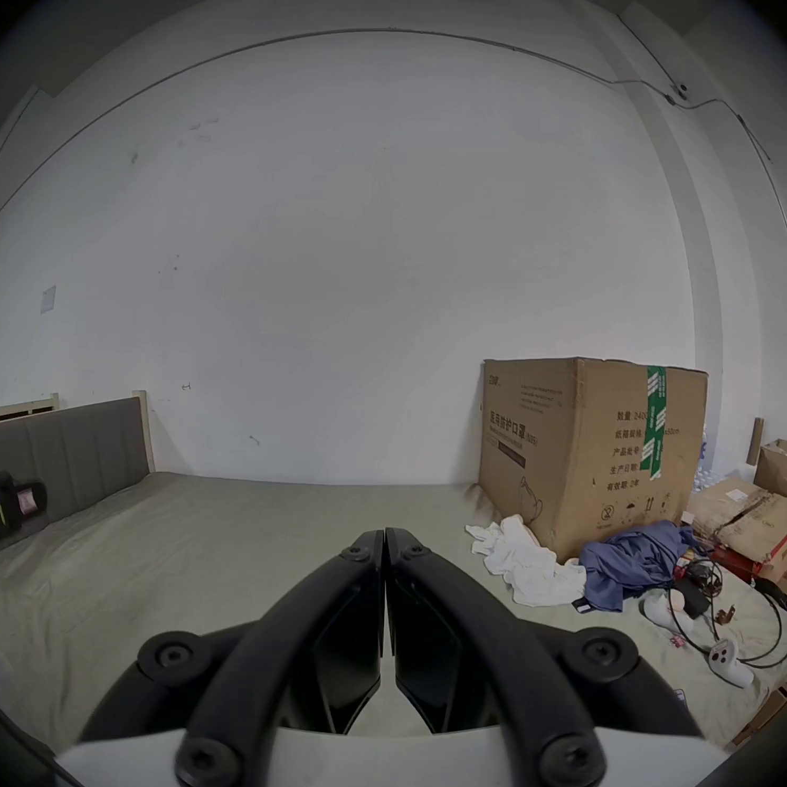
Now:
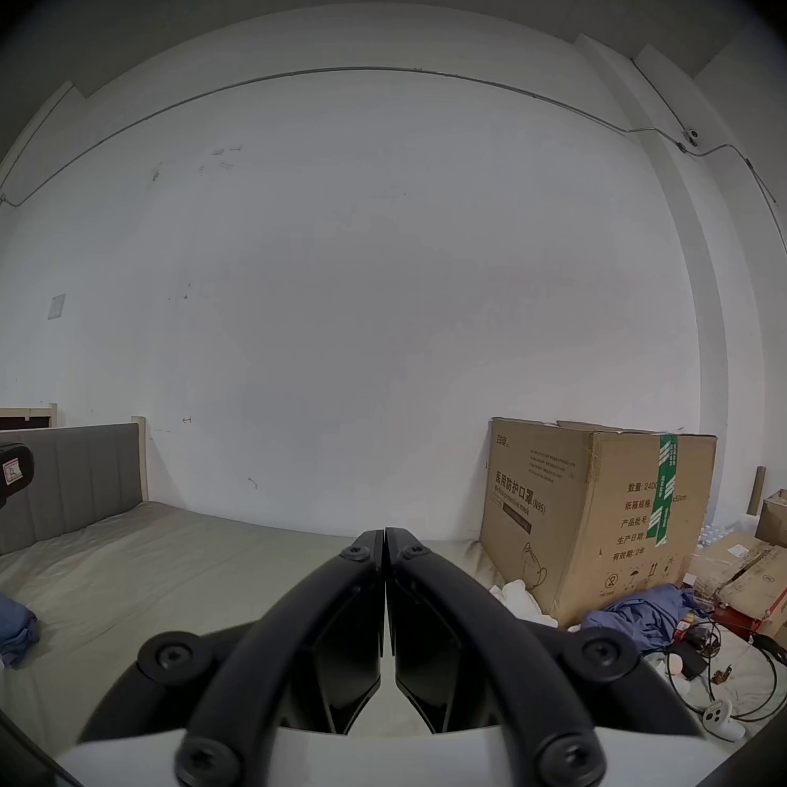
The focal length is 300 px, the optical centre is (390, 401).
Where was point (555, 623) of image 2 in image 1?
[553, 561]
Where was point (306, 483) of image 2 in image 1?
[306, 435]
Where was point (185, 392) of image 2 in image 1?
[182, 360]
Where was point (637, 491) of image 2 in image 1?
[626, 420]
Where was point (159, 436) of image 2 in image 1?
[161, 406]
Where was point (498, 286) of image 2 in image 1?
[483, 232]
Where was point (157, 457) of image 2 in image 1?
[160, 427]
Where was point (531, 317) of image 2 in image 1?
[517, 261]
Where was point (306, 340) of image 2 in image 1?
[297, 296]
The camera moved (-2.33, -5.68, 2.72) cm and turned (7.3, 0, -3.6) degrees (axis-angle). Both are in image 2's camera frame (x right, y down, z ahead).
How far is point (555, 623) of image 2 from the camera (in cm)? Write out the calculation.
In image 1: (553, 561)
Lens distortion: too large to triangulate
Depth by eye ≈ 48.1 cm
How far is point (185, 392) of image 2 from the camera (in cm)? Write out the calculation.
In image 1: (182, 360)
Lens distortion: too large to triangulate
Depth by eye ≈ 110.0 cm
